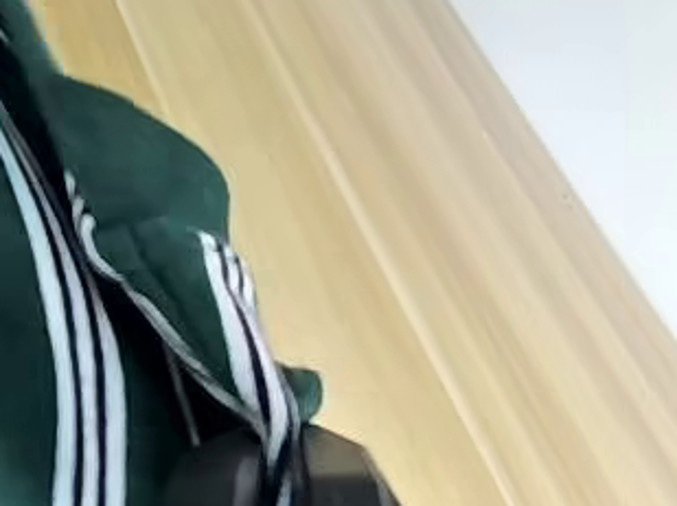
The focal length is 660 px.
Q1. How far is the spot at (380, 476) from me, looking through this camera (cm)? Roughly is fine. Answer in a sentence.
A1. That's 7 cm.

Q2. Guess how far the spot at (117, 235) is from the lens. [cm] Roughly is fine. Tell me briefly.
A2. 10 cm.

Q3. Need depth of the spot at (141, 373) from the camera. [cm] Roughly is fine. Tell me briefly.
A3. Roughly 9 cm from the viewpoint.

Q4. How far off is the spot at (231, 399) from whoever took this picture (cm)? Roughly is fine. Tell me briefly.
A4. 8 cm or so.

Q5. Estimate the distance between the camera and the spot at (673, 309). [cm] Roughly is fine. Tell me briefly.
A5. Somewhere near 74 cm.

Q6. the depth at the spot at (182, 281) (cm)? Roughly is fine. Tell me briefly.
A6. 9 cm from the camera.

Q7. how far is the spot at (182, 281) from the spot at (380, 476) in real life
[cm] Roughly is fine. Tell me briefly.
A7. About 4 cm.

